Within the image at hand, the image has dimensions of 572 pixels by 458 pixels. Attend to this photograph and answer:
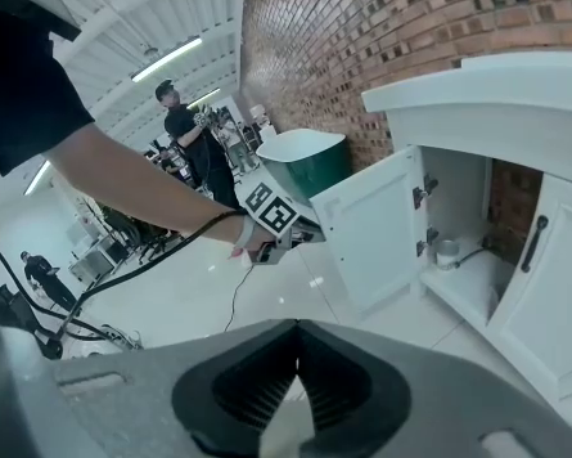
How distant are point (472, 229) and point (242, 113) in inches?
249.81

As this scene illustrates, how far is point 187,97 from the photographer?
14.773 feet

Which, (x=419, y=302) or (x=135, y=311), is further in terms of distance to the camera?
(x=135, y=311)

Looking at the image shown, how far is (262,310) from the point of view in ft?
3.605

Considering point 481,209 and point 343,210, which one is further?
point 481,209

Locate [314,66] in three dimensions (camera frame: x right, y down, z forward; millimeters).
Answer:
(207, -1288, 1268)

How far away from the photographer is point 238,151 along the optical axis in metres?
4.807

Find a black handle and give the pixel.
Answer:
(534, 242)

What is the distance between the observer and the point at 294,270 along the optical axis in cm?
123.4

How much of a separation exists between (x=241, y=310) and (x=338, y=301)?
624 millimetres

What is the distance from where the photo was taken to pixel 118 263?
12.477ft

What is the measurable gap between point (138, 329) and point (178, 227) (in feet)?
6.145

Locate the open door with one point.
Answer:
(381,228)

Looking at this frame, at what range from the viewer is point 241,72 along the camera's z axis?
375.2 centimetres

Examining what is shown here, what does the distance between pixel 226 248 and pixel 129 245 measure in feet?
11.067

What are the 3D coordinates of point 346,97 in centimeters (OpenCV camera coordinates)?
(41.0, -91.8, 116.4)

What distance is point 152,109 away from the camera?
160.91 inches

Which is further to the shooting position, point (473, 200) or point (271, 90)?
point (271, 90)

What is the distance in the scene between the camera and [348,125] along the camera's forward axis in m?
1.352
